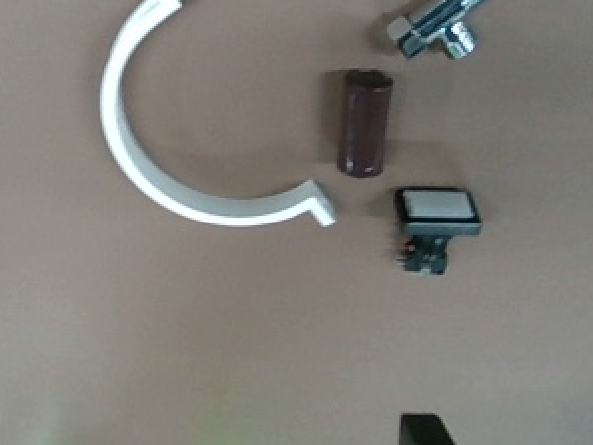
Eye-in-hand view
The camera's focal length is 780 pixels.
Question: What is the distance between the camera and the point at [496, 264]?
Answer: approx. 56.2 cm

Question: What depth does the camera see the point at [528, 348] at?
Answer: approx. 60.5 cm

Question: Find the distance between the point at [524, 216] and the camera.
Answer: approx. 54.1 cm

